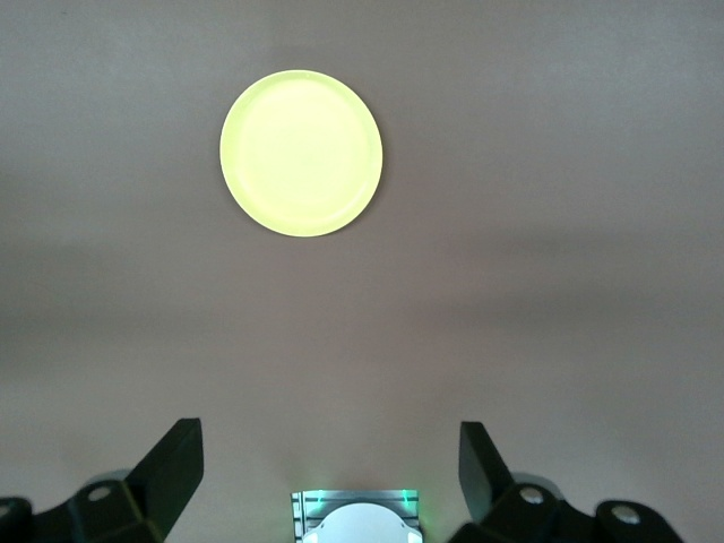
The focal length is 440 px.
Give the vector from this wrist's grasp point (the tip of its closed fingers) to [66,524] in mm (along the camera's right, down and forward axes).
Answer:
(-57, -3, -65)

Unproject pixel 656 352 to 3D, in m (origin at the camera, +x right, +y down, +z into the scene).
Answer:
(0.401, 0.109, 0.597)

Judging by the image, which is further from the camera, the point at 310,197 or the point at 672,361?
the point at 672,361

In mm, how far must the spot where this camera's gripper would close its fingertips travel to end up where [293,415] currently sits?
494

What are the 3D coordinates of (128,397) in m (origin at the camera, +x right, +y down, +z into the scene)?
(-0.336, 0.177, 0.616)

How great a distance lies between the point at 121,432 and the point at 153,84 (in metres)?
0.48

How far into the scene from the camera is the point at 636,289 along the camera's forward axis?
1.863ft

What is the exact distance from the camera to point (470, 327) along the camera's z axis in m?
0.58

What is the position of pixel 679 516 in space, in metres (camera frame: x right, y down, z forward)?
(0.498, 0.386, 0.689)

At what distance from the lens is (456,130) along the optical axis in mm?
506

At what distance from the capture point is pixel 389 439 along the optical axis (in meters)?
0.64

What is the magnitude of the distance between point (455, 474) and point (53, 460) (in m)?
0.60

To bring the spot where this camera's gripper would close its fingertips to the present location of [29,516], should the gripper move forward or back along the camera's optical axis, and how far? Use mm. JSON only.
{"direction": "back", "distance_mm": 59}

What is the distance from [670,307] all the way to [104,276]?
2.435 ft

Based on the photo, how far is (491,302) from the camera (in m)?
0.57

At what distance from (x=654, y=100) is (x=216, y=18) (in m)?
0.50

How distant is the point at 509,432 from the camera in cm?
63.8

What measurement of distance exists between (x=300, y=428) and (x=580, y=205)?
1.586 ft

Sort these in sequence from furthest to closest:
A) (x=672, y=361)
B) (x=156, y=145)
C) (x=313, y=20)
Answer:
1. (x=672, y=361)
2. (x=156, y=145)
3. (x=313, y=20)

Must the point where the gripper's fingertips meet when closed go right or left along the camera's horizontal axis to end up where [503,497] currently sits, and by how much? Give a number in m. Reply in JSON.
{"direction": "right", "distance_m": 0.045}

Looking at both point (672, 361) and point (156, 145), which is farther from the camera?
point (672, 361)

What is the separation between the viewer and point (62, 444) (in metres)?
0.64

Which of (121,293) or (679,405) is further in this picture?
(679,405)

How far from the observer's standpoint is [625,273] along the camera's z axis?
1.839ft

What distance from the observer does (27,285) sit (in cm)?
56.3

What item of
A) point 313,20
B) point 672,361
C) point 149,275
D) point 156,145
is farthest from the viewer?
point 672,361

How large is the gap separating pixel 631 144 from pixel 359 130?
321 mm
